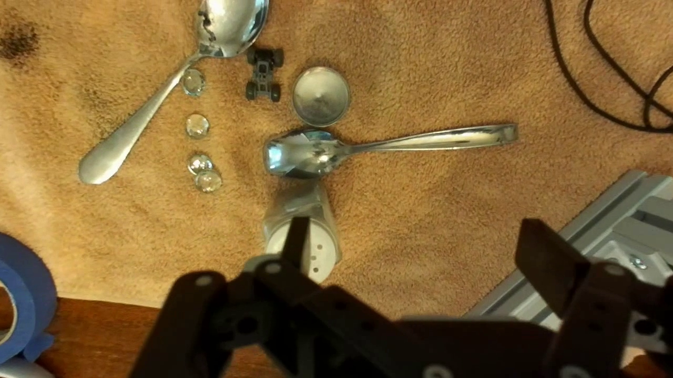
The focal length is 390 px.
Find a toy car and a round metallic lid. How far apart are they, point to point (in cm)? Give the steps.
Toy car: pixel (267, 59), depth ≈ 27.7 cm
Round metallic lid: pixel (321, 92), depth ≈ 29.3 cm
Gap in the image plane ≈ 4.3 cm
Depth gap = 29.3 − 27.7 = 1.6 cm
Straight-line distance = √(gap in the image plane² + depth gap²) = √(4.3² + 1.6²) = 4.6 cm
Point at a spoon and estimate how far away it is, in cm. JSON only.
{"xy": [230, 20], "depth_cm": 25.7}
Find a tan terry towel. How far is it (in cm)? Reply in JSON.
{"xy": [445, 62], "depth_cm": 29.9}
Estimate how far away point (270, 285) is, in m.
0.106
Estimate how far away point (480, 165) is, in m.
0.318
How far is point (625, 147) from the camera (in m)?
0.325
